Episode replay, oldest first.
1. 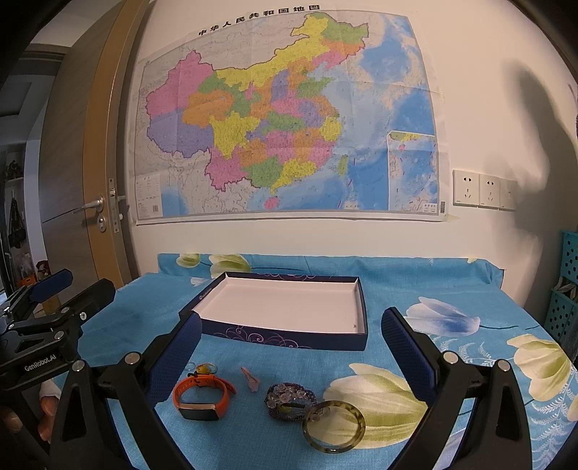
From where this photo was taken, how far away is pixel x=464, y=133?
About 370mm from the camera.
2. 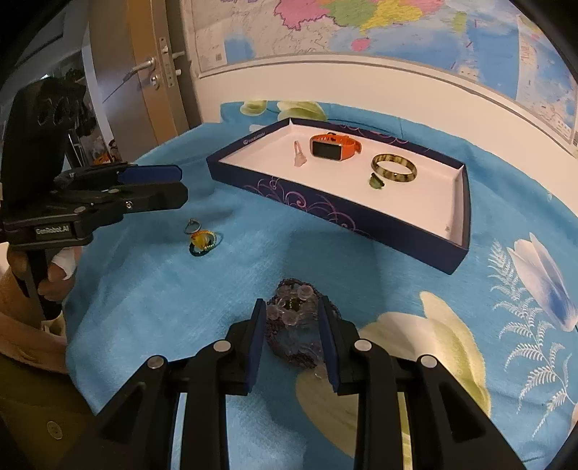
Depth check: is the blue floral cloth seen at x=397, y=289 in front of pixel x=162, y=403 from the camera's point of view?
no
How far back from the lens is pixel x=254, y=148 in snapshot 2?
Looks like 307mm.
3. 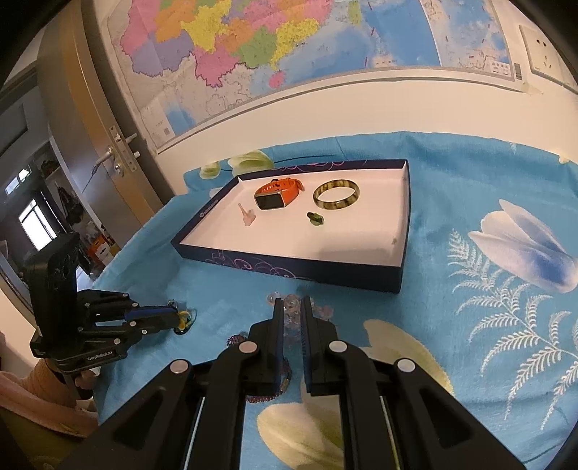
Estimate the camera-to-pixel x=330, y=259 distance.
It's roughly 210mm from the lens.
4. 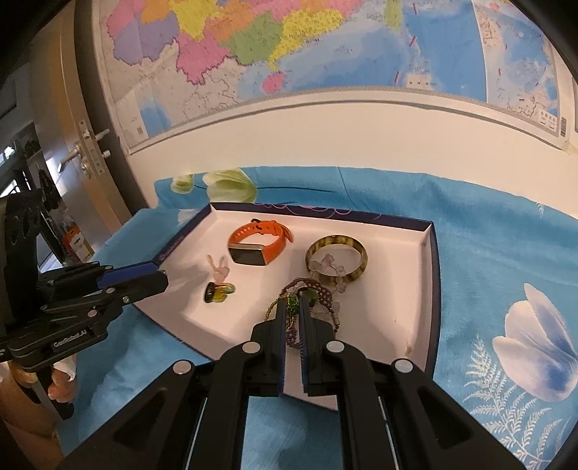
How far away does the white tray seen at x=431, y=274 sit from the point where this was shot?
Close to 162mm.
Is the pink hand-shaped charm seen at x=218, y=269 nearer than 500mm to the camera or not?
yes
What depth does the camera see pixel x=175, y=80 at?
273mm from the camera.
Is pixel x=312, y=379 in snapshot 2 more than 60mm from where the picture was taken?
yes
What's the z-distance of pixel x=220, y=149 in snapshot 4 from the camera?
About 354mm from the camera.
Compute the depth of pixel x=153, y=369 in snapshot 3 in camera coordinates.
It's 173mm away.
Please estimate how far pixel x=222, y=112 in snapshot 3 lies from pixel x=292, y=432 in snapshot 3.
approx 535mm
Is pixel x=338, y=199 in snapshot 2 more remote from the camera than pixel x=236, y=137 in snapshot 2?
no
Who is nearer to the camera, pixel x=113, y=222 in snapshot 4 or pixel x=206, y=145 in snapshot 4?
The nearer one is pixel x=206, y=145 in snapshot 4.
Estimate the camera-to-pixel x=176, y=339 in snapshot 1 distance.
The camera is 77mm from pixel x=176, y=339 in snapshot 1.
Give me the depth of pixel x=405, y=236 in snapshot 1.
Looks like 480mm.
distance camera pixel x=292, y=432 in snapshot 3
About 108mm from the camera.
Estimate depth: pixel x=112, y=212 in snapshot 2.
Maybe 96mm.
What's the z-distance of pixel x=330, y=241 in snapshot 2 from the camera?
Estimated at 183mm.
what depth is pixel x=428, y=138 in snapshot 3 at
That's 263mm.
